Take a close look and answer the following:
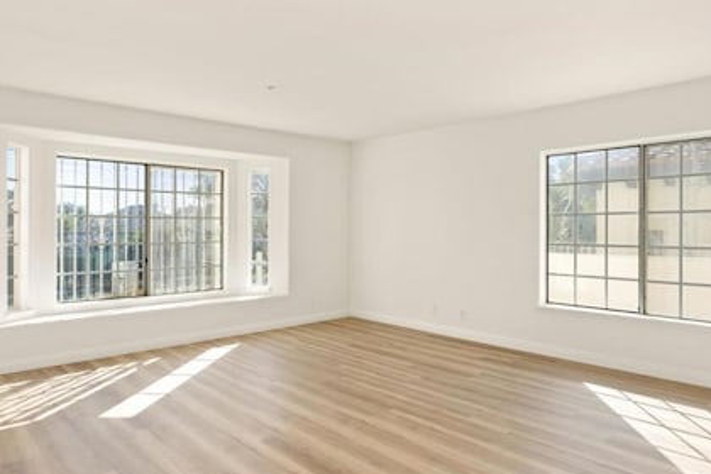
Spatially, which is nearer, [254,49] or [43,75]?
[254,49]

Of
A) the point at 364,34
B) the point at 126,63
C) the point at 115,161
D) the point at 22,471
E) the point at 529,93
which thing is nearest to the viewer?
the point at 22,471

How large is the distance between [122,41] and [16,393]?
114 inches

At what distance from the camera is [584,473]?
264 centimetres

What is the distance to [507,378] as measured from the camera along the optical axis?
437 cm

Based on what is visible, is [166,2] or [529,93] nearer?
[166,2]

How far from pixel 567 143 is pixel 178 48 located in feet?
12.3

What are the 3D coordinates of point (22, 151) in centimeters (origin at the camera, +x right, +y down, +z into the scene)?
(-342, -88, 532)

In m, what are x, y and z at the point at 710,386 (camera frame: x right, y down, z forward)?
(3.00, 1.27, 4.05)

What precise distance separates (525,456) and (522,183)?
328 centimetres

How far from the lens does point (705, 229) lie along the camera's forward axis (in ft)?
14.1

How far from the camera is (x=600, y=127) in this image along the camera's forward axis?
4.79m

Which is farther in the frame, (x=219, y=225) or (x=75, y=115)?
(x=219, y=225)

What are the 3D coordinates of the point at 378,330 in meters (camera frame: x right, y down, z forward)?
(0.31, 1.22, 6.45)

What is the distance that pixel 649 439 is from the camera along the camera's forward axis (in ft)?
10.0

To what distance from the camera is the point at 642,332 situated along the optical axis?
14.7 ft

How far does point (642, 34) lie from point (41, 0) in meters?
3.67

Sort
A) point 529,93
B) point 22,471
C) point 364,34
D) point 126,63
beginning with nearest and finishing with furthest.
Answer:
point 22,471 < point 364,34 < point 126,63 < point 529,93

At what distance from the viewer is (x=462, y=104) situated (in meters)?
5.07

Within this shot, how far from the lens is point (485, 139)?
576 cm

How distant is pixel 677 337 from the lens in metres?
4.26

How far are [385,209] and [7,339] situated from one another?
4498 millimetres

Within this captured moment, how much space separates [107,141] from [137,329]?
2.07m
